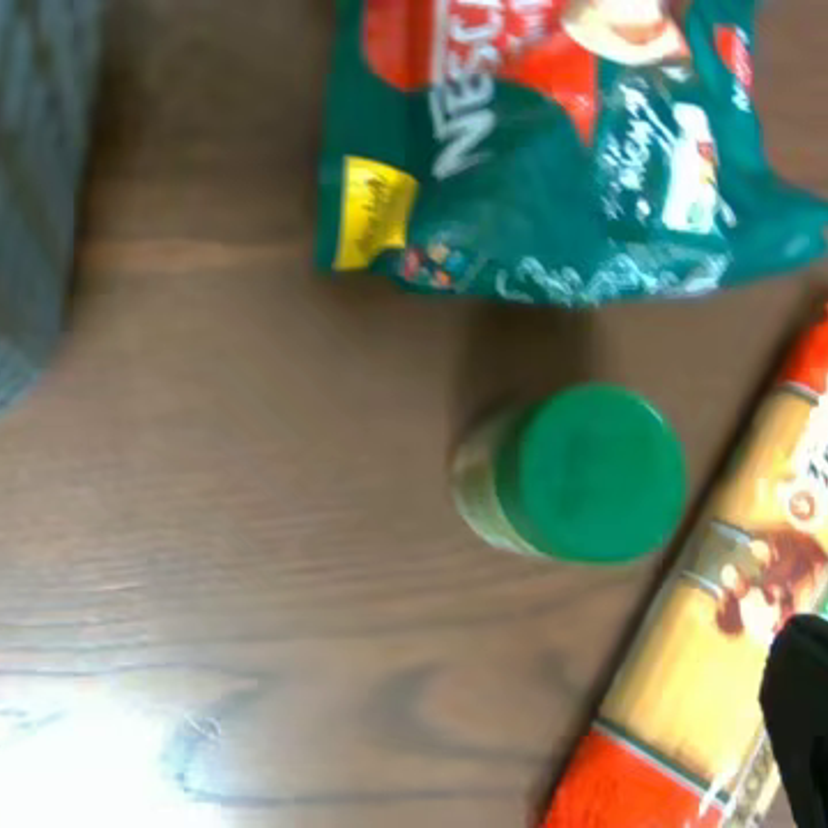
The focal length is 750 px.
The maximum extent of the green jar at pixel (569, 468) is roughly ten centimetres.
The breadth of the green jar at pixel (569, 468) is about six centimetres.
